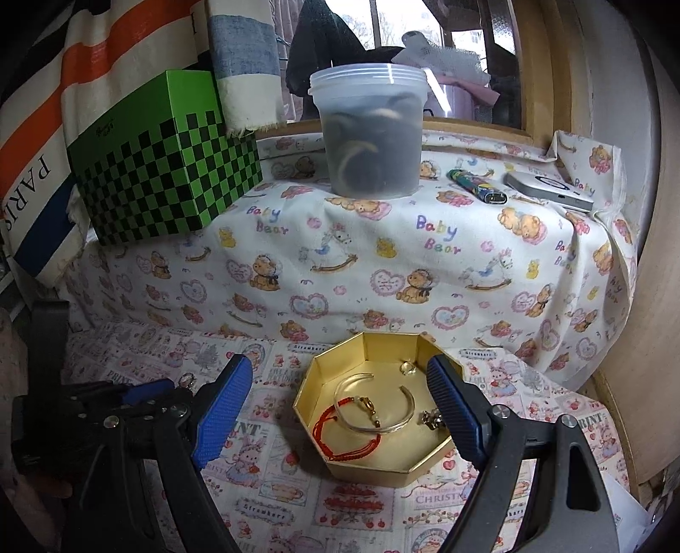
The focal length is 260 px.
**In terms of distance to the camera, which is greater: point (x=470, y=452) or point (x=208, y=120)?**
Point (x=208, y=120).

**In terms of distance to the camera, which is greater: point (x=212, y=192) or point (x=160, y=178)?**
Point (x=212, y=192).

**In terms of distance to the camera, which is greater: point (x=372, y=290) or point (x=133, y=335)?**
Point (x=133, y=335).

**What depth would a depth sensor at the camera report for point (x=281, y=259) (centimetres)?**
21.4 cm.

